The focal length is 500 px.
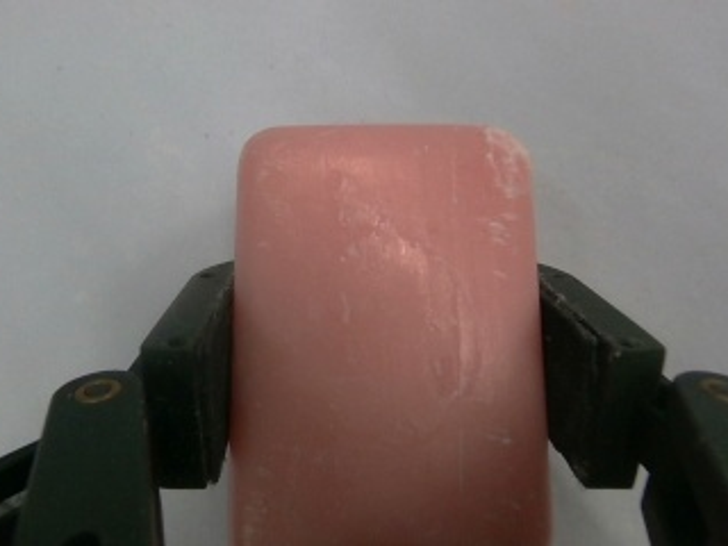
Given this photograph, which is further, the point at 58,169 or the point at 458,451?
the point at 58,169

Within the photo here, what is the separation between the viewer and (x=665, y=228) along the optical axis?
11.3cm

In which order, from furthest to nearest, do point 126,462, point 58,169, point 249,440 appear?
point 58,169, point 249,440, point 126,462

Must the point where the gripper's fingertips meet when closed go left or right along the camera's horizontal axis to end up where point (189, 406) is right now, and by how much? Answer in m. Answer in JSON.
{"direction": "left", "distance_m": 0.025}

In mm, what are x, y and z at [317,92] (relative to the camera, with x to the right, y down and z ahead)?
(-11, -43, 117)

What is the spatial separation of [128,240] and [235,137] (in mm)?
34

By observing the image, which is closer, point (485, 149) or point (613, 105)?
point (485, 149)

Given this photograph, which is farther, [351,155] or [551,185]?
[551,185]

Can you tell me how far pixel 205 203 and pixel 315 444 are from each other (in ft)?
0.21

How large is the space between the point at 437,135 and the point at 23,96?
10.4 cm

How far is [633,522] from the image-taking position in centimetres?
10.2

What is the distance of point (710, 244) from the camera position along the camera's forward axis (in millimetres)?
113

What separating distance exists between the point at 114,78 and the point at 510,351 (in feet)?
0.36

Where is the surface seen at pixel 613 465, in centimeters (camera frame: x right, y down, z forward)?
(3.4, 2.7, 7.0)

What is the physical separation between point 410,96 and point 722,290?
81 millimetres

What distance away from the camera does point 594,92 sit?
4.67 inches

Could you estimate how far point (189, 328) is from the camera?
0.215 ft

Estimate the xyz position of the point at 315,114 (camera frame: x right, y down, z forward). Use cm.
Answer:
(-1.2, -3.7, 11.6)

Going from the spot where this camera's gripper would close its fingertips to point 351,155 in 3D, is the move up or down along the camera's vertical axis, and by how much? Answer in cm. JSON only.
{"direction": "up", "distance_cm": 2.4}

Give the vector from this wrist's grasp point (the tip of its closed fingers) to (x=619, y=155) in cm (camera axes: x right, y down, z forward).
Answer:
(5.6, -3.3, 0.3)

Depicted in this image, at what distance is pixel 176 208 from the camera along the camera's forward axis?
112 millimetres

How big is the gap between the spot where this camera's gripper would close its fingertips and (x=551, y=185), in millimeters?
48

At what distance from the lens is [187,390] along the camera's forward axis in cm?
6.2

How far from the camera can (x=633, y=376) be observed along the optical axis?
6.6cm

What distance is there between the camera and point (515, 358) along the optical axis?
7.3cm

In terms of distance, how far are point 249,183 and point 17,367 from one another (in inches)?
2.91

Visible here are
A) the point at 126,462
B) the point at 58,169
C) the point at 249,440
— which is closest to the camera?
the point at 126,462
